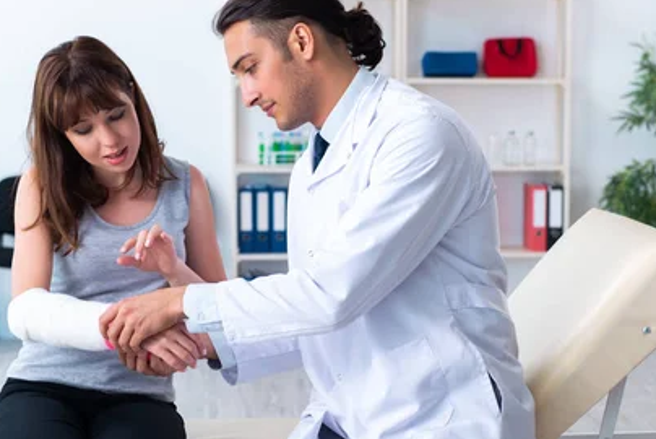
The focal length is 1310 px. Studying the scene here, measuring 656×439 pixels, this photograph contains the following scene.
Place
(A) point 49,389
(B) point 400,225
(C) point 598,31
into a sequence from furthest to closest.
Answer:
(C) point 598,31
(A) point 49,389
(B) point 400,225

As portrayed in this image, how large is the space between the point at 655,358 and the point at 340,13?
3210mm

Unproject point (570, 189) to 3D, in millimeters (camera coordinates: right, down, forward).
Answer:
(1022, -127, 5487)

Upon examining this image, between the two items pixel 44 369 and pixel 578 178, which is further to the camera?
pixel 578 178

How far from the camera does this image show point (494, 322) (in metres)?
1.82

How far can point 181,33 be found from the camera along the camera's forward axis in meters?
5.32

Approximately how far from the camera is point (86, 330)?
201 cm

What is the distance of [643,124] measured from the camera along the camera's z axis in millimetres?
5394

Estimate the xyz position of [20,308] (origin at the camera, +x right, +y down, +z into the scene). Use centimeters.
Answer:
(-50, 14, 211)

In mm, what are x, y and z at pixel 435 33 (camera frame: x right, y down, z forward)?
(442, -760, 5358)

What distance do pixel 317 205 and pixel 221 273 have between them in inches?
18.8

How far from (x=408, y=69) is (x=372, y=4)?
309mm

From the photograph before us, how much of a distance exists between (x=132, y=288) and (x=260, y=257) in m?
2.93

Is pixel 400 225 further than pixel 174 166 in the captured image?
No

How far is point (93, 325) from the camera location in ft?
6.57

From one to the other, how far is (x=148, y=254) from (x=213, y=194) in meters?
3.29

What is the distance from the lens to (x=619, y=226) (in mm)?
2123

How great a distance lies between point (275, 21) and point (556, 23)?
3696 millimetres

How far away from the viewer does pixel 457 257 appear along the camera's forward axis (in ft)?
5.99

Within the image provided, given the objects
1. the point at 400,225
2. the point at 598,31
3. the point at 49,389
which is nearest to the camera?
the point at 400,225

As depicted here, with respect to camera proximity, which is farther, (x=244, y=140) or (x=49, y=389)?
(x=244, y=140)

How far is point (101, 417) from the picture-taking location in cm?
210

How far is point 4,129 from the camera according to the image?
5314 millimetres
